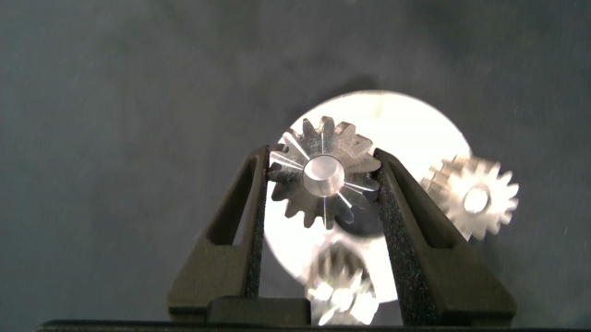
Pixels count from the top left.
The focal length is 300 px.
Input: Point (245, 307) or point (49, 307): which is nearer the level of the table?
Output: Point (49, 307).
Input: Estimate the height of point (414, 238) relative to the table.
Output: 116 mm.
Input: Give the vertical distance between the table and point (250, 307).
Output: 139 mm.
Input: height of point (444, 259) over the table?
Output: 123 mm.
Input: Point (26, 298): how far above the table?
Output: 0 mm.
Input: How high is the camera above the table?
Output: 194 mm.
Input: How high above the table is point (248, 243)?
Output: 122 mm.
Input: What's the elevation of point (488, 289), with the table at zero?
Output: 131 mm.
